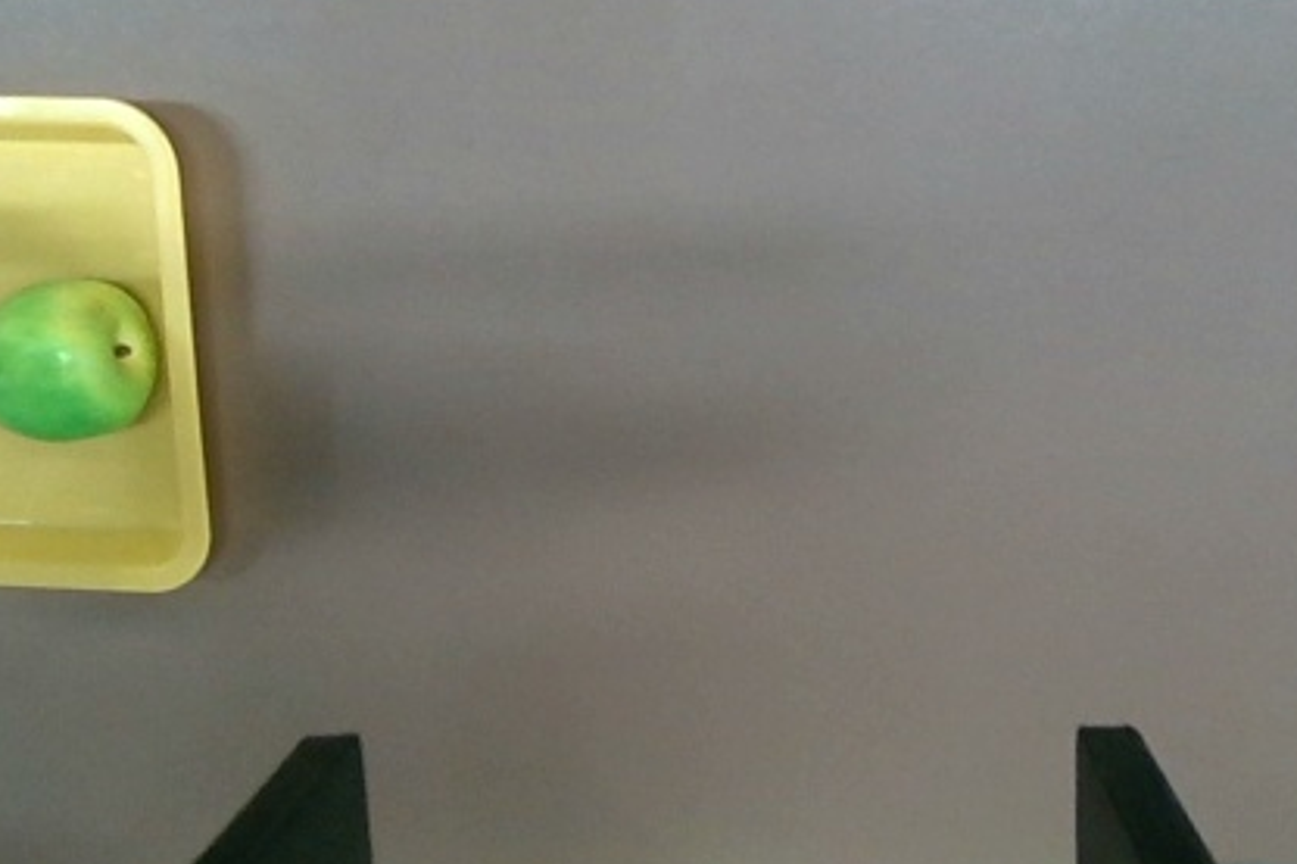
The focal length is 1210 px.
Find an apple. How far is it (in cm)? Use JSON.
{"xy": [63, 357], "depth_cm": 58.1}
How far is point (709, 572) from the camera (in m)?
0.661
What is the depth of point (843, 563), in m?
0.654
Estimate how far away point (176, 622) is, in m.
0.691
